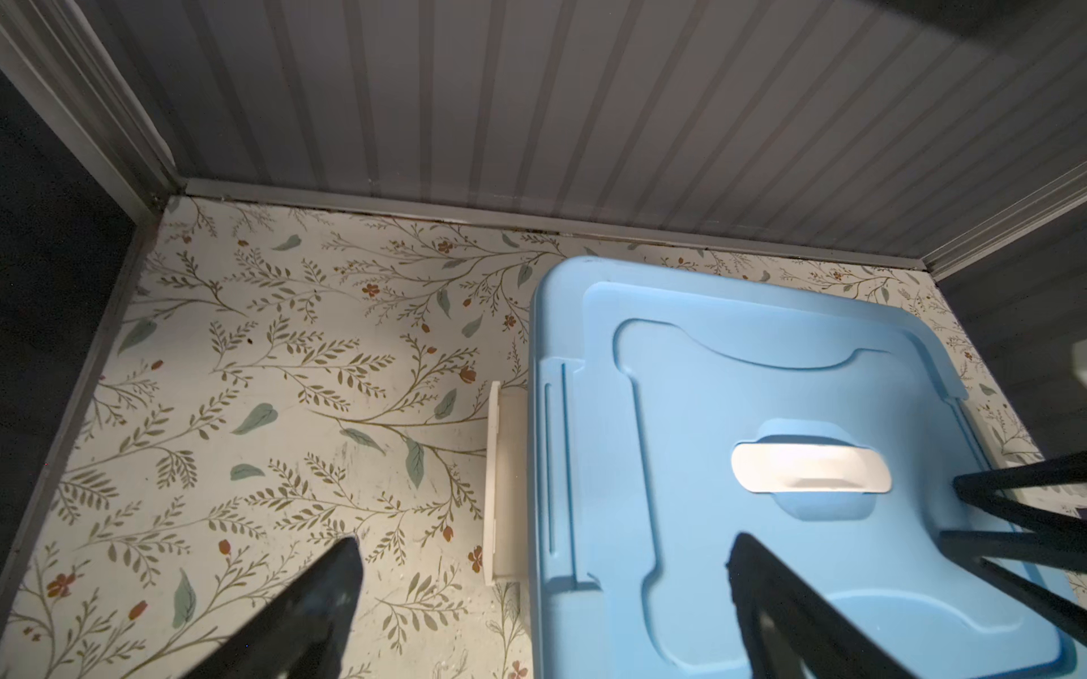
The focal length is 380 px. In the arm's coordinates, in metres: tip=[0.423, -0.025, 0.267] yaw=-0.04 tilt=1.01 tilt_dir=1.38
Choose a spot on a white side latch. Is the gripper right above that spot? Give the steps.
White side latch: pixel (500, 482)
Going straight down, the gripper lands at: (489, 568)
Gap right in the image ≈ 0.003 m
Gap up in the image ≈ 0.036 m
Image right, in the arm's axes = (cos(yaw), sin(yaw)) = (cos(-0.04), sin(-0.04)) = (0.999, -0.040)
Image up, in the arm's axes = (-sin(yaw), cos(yaw)) = (0.040, 0.999)
Move = gap right * image right + gap up * image up = 0.003 * (0.999, -0.040) + 0.036 * (0.040, 0.999) = (0.004, 0.036) m
New position = tip + move = (0.423, -0.025) + (0.004, 0.036) = (0.427, 0.011) m
Length of the move = sqrt(0.004^2 + 0.036^2) = 0.036 m
Lined up (within 0.02 m)? 0.036 >= 0.02, so no
